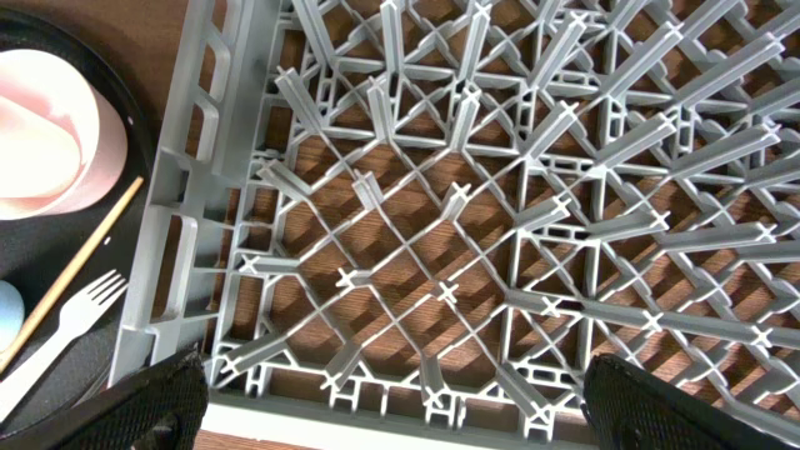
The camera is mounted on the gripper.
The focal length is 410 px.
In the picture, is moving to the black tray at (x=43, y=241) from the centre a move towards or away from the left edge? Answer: Towards
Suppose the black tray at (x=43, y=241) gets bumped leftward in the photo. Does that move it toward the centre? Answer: No
